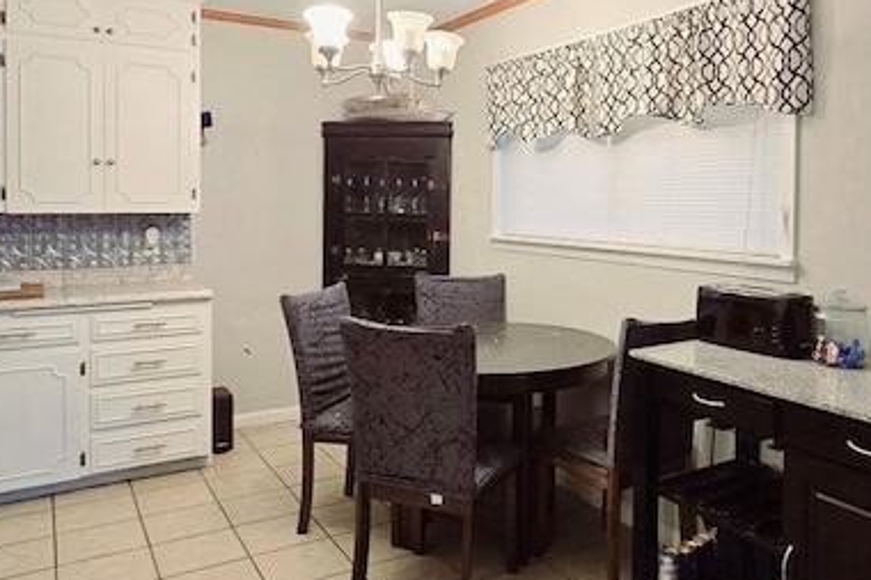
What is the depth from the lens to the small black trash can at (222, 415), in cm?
381.1
